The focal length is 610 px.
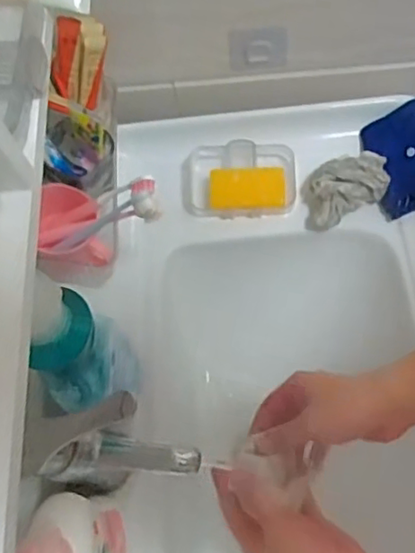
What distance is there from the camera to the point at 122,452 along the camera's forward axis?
0.540m

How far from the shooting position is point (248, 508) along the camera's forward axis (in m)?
0.533

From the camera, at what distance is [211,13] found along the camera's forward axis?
0.636 m

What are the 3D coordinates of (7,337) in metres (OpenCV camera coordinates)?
(-0.107, 0.031, 0.345)

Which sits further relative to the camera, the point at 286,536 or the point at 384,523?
the point at 384,523

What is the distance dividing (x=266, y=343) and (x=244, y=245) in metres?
0.137

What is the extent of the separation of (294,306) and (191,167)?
0.719ft

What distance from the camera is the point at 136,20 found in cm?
64.3

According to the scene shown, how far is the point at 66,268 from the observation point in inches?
24.63

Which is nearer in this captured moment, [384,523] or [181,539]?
[384,523]

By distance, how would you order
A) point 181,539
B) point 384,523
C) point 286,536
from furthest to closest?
point 181,539 > point 384,523 > point 286,536

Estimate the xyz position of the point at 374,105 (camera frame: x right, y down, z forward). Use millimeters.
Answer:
(210, -216, 739)

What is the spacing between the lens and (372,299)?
0.762 metres

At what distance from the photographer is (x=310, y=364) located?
800 millimetres

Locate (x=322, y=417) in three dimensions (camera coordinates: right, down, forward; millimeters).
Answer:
(96, 114, 505)

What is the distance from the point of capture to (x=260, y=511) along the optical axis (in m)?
0.529

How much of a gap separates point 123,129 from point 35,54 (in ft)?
1.234

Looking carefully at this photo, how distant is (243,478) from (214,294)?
0.281 meters

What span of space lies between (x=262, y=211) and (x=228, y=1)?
0.794 feet

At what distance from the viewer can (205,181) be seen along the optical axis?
758 mm

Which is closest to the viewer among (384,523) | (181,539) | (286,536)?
(286,536)

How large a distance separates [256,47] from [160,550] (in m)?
0.586
